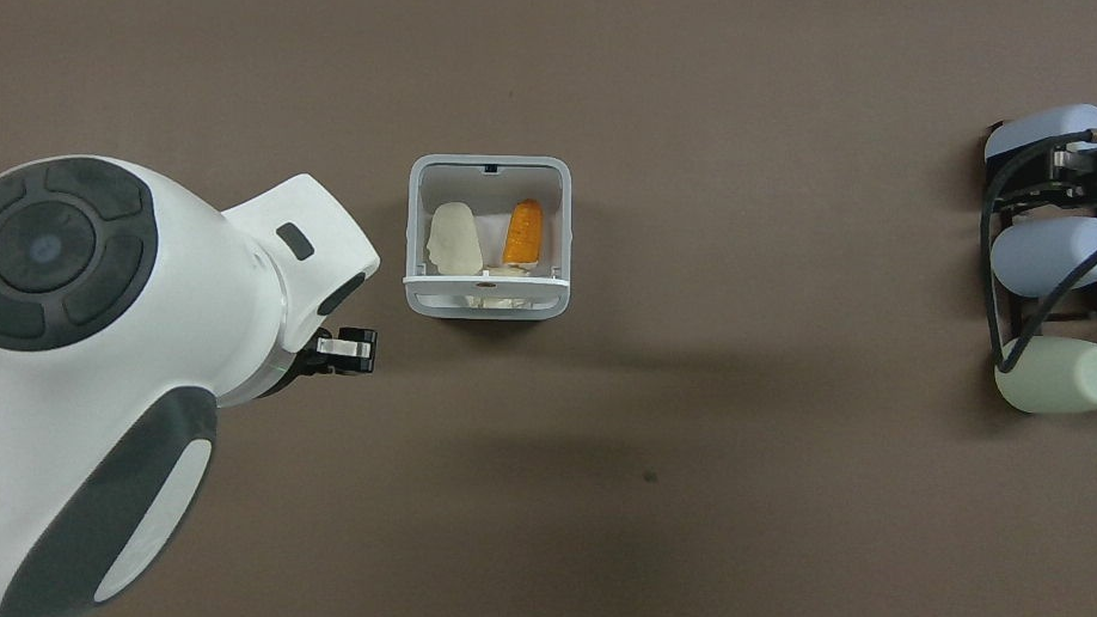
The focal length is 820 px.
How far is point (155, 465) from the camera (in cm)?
30.8
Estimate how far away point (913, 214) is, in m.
0.890
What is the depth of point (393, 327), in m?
0.866
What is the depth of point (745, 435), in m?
0.856
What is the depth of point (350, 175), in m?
0.891
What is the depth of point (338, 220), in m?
0.434
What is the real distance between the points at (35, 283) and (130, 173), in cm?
5.1
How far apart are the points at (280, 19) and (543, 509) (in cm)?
60.5
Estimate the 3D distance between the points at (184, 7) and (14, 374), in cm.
74.7
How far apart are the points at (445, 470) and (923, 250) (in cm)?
56.4
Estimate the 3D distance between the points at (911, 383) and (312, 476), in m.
0.633
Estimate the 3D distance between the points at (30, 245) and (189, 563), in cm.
66.1
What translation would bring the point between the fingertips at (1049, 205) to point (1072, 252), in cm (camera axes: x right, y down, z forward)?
14.1, 3.5, 18.1
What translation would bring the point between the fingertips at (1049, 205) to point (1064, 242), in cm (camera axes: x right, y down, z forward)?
13.9, 2.5, 18.9
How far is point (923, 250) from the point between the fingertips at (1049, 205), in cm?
31.7
